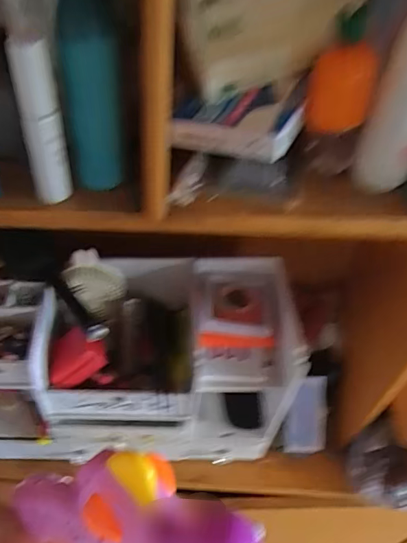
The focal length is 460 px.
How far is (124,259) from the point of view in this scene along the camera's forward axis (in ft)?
2.066

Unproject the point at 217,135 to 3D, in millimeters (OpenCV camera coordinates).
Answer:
(6, -105, 440)

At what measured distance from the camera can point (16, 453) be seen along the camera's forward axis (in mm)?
593

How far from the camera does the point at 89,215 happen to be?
0.418 meters

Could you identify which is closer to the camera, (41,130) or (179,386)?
(41,130)

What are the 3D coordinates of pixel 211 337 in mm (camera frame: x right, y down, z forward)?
(8, 90, 592)

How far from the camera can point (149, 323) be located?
68.8 cm

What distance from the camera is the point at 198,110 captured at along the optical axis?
45.8 centimetres

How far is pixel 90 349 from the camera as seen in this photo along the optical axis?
1.821 feet

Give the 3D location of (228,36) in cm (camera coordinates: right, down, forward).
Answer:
(1.4, -18.1, 45.4)

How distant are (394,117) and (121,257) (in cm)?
33.6

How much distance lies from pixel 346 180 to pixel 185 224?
149 mm

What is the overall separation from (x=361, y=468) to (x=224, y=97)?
521mm

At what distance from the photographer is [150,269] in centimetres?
64.5

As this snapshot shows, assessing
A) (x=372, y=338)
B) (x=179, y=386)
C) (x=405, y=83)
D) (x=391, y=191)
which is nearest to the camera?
(x=405, y=83)

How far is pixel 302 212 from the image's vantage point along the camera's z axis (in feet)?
1.432

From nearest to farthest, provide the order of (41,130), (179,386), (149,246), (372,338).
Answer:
(41,130)
(179,386)
(149,246)
(372,338)

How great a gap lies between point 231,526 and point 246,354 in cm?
38.4

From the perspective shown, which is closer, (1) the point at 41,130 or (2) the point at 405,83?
(1) the point at 41,130

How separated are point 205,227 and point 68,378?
0.267m

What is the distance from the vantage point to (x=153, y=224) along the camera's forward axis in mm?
427

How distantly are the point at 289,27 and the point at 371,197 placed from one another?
0.497ft

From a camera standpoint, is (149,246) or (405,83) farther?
(149,246)
